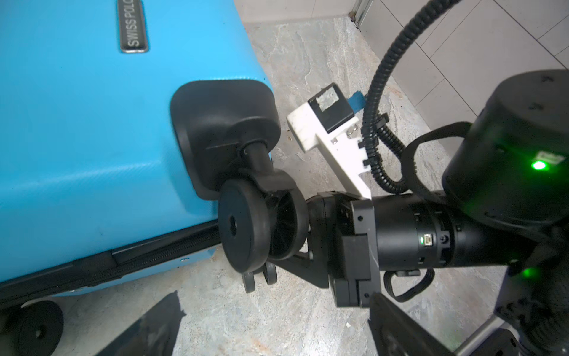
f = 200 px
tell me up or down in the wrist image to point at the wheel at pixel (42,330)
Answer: Down, in the image.
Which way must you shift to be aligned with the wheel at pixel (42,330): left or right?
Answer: I'm going with left.
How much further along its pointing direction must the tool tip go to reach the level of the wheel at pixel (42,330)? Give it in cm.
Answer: 7 centimeters more.
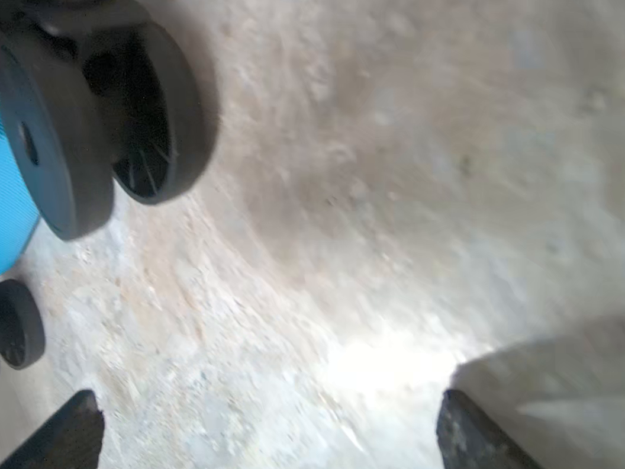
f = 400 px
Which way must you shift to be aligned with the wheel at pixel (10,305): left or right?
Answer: I'm going with left.
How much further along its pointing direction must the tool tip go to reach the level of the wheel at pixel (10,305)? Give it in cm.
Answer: 14 centimeters more.
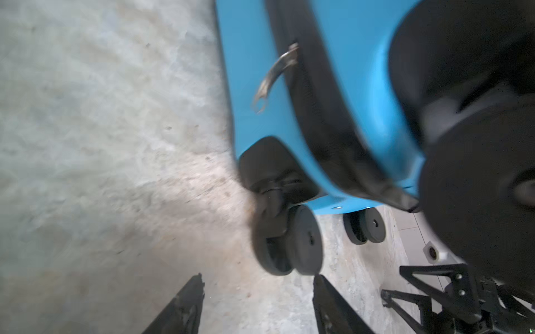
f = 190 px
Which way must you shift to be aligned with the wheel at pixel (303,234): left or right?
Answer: I'm going with right.
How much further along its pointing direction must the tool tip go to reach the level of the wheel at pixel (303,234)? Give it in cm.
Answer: 6 centimeters more.
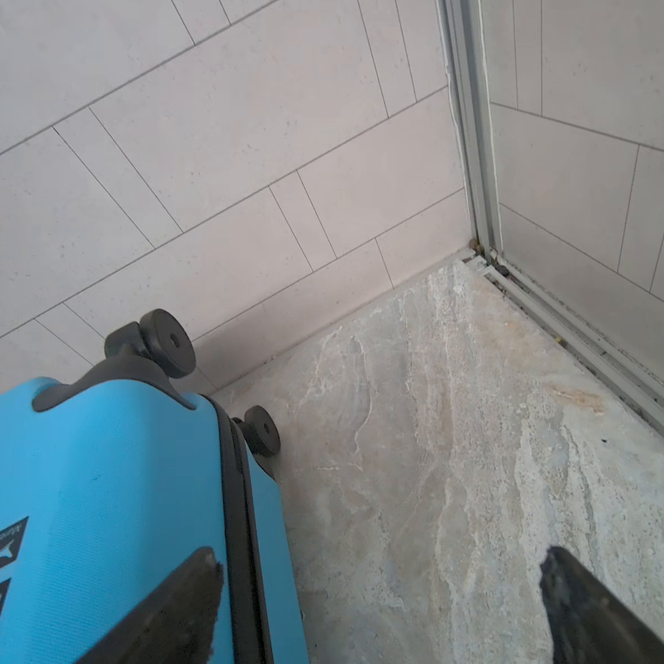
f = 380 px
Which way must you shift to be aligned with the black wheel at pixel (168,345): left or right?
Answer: I'm going with left.
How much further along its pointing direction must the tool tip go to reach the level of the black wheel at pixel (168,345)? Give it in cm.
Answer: 22 centimeters more.
